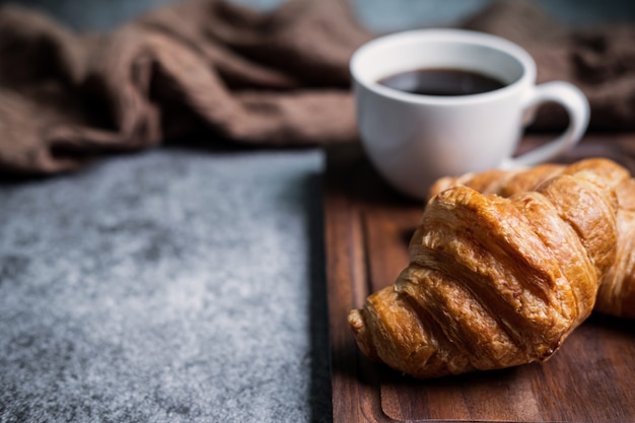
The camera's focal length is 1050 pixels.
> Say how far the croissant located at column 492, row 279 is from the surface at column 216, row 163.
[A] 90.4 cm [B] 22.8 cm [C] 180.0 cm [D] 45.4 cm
B
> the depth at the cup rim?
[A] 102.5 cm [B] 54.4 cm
B
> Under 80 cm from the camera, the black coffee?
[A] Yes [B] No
A
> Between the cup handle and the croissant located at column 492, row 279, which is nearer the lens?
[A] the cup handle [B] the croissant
B
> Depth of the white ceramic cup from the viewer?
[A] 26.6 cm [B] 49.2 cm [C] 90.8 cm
B
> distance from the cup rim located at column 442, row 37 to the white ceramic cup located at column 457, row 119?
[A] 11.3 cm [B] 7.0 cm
B
